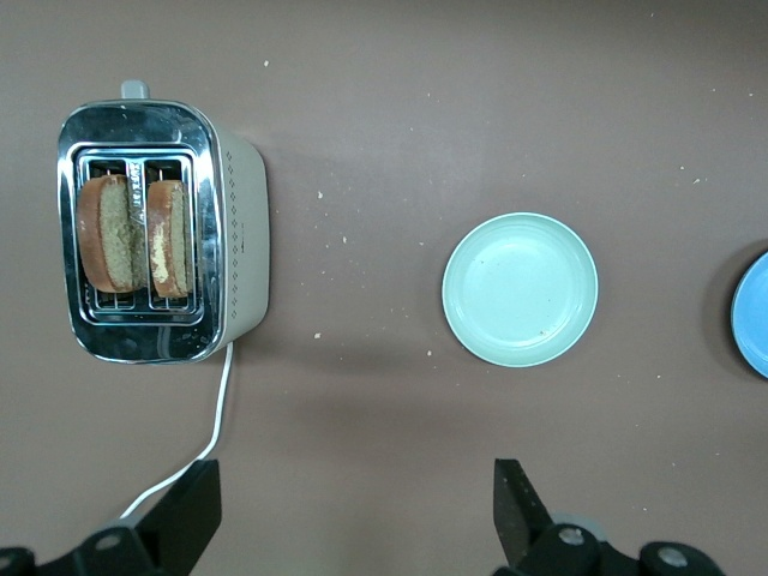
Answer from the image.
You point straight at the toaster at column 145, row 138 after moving 21.0 cm to the left and 18.0 cm up.
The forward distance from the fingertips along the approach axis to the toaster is 27.2 cm.
